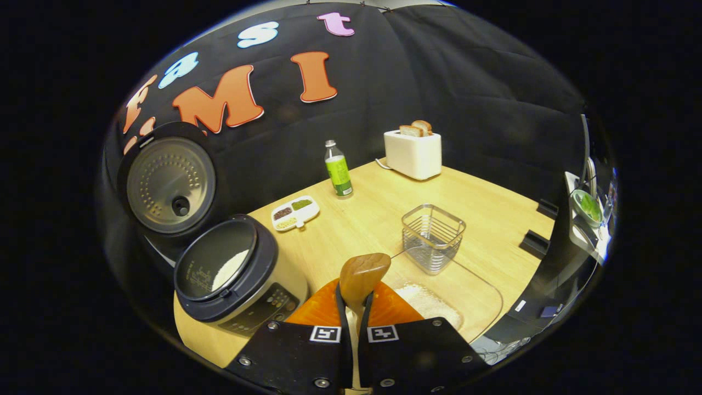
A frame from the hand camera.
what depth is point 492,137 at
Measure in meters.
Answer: around 0.584 meters
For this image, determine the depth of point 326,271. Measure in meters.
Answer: around 0.330 meters
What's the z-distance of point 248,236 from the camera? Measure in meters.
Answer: around 0.289 meters
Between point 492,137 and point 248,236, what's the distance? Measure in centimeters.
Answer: around 101.5 centimeters
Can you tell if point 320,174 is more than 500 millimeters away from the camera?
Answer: yes
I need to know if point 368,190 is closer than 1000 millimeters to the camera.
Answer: yes
